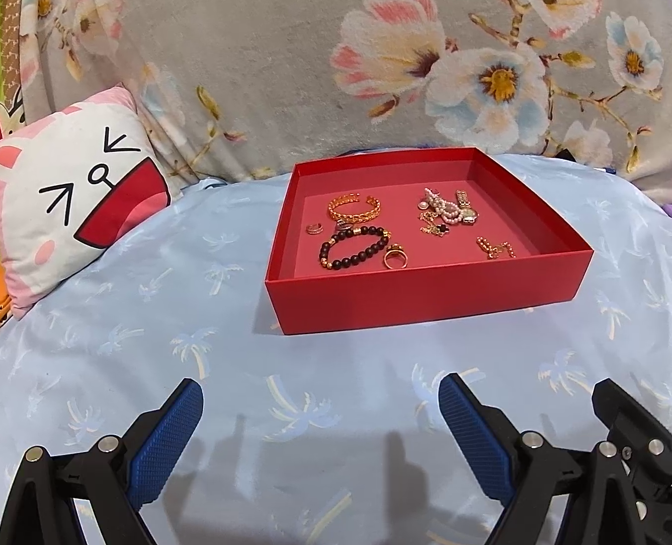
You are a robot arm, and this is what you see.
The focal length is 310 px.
Operator: distance from camera to the blanket at (269, 68) in centimetres? Round it.
Robot: Looks like 39cm.
Operator: From where this photo was taken, how far away is the box at (428, 291) in centimetres? Round it.
Robot: Close to 18cm.
Operator: Looking at this photo, is the point at (408, 192) or the sheet at (120, 356) farther from where the picture was taken?
Robot: I'd go with the point at (408, 192).
